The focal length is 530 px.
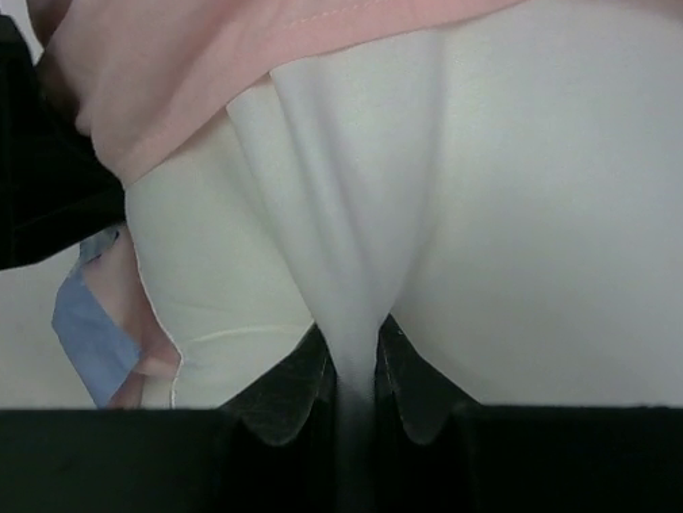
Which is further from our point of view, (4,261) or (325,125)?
(4,261)

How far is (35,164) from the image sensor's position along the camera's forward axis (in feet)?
0.67

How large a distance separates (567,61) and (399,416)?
147 millimetres

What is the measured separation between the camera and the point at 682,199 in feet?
0.58

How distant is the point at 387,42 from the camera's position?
0.546 feet

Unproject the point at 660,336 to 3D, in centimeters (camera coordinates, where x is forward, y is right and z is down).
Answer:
(18.0, 11.1, 2.8)

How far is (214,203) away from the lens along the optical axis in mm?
182

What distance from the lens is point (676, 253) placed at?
17.7 cm

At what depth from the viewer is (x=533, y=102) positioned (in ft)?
0.57

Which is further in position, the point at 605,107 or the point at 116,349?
the point at 116,349

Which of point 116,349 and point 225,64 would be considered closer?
point 225,64

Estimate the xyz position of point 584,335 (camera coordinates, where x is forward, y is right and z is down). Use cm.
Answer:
(18.4, 8.5, 2.7)

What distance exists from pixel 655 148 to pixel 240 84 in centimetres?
14.0

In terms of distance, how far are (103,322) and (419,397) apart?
234 millimetres

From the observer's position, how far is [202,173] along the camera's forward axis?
18.4cm

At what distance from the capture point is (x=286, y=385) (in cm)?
9.1

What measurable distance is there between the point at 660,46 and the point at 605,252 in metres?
0.07
